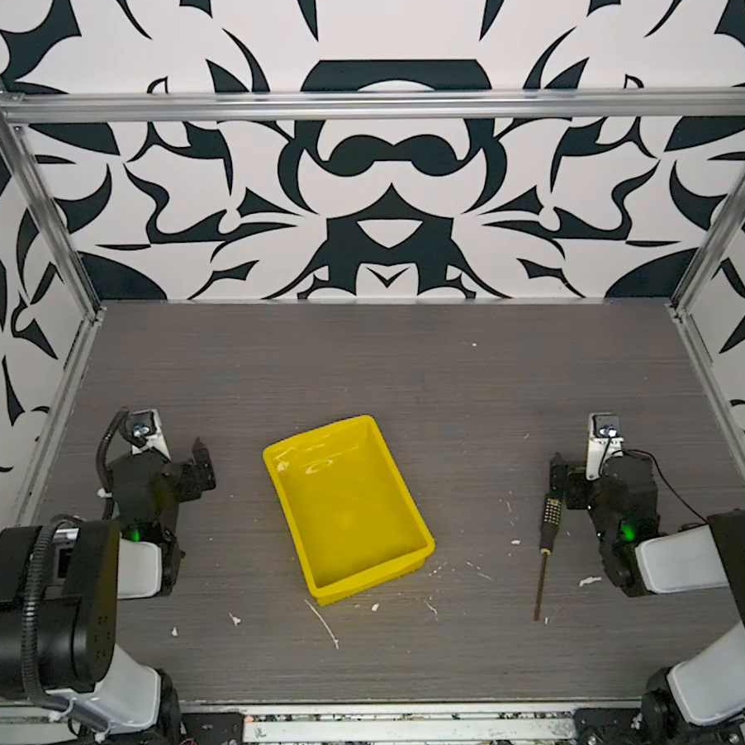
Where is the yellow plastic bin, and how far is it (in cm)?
(352, 520), 95.5 cm
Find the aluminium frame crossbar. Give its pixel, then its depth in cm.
(1, 106), 93.5 cm
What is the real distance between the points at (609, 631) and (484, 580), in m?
0.174
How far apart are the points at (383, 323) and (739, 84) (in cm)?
69.8
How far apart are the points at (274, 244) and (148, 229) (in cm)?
23.1
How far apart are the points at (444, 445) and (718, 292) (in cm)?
61.3
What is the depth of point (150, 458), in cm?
75.7
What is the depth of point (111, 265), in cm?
121.1
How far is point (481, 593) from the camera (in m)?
0.881
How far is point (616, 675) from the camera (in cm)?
81.0
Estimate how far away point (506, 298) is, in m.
1.276
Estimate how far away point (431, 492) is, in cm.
97.4
